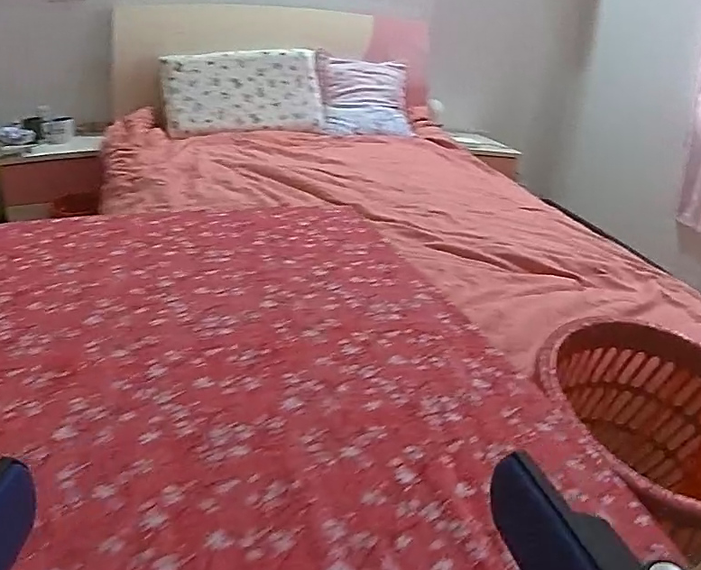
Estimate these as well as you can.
which of the surface at column 119, row 12 and the surface at column 356, row 67 does the camera see from farther away
The surface at column 356, row 67
which of the surface at column 324, row 91 and the surface at column 502, row 278 does the camera see from farther away
The surface at column 324, row 91
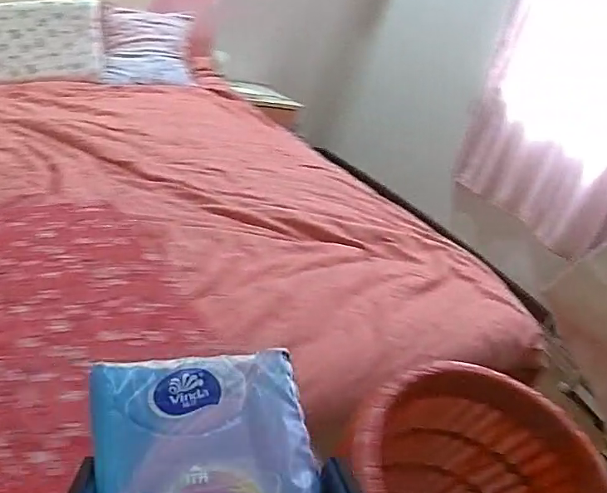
which of the surface at column 356, row 20 and the surface at column 262, row 368 does the camera see from farther away
The surface at column 356, row 20
which of the surface at column 294, row 358 and the surface at column 84, row 95 does the camera see from farther away
The surface at column 84, row 95
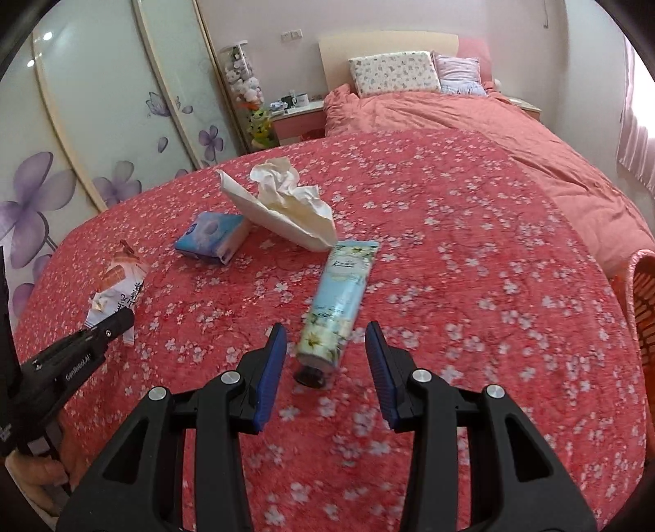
which of the surface at column 276, row 253 and the surface at column 339, row 259 does the camera see from farther away
The surface at column 276, row 253
which of the surface at column 367, row 405 and the surface at column 513, row 131 does the camera see from farther away
The surface at column 513, row 131
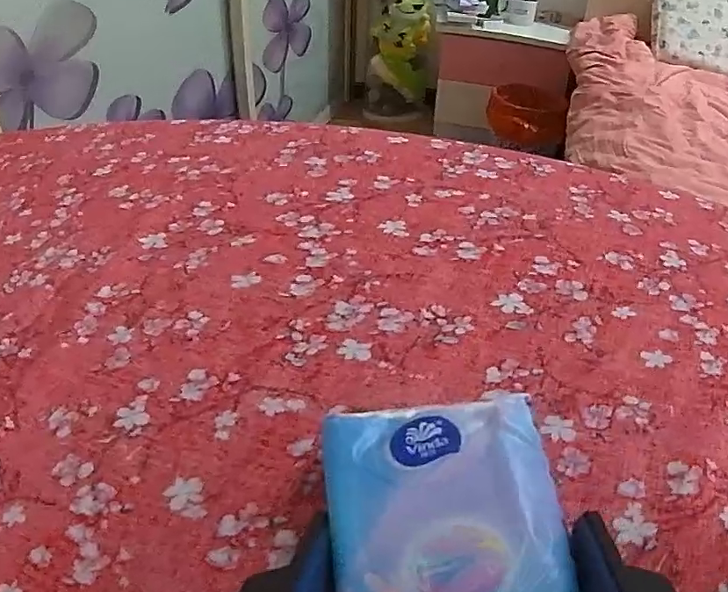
which of the surface at column 66, row 464 and the surface at column 669, row 0 does the camera see from farther away
The surface at column 669, row 0
which of the surface at column 382, row 178 and the surface at column 607, row 371 does the camera see from farther away
The surface at column 382, row 178
